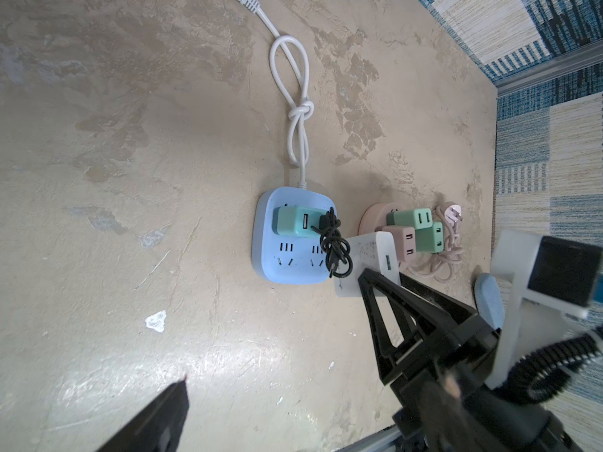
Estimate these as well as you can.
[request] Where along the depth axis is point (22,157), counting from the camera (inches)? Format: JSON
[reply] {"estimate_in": 7.1}
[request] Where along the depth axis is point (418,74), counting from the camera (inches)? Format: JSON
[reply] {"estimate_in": 17.1}
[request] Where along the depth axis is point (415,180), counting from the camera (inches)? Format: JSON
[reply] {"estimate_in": 17.6}
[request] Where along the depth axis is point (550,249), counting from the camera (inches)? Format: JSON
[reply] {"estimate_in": 5.4}
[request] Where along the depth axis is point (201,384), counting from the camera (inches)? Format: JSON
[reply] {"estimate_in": 10.3}
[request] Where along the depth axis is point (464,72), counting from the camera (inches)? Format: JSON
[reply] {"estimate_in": 20.4}
